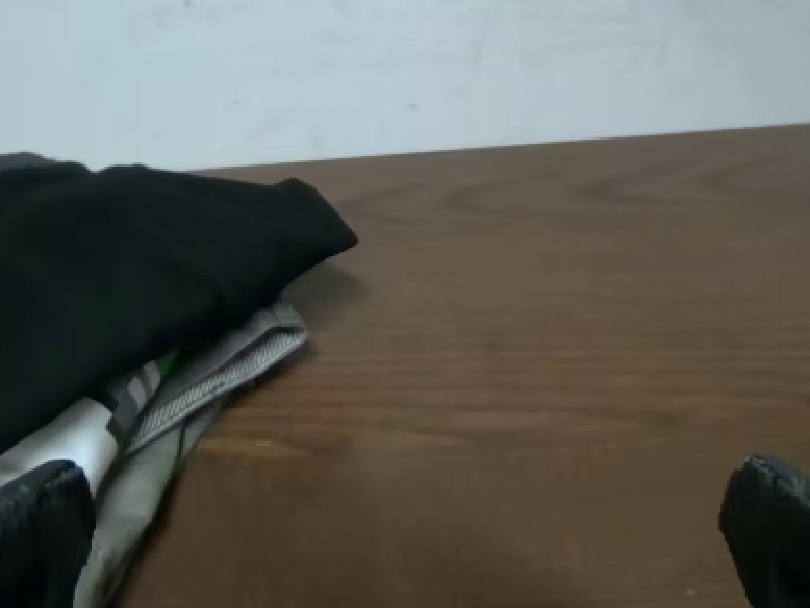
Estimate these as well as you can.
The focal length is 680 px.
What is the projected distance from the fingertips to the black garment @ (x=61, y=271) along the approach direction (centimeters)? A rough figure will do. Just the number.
19

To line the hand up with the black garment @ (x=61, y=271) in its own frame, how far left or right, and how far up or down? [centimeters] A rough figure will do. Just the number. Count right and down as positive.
[-15, 6]

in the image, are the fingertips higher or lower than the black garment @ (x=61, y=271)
lower

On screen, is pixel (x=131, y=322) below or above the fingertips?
above

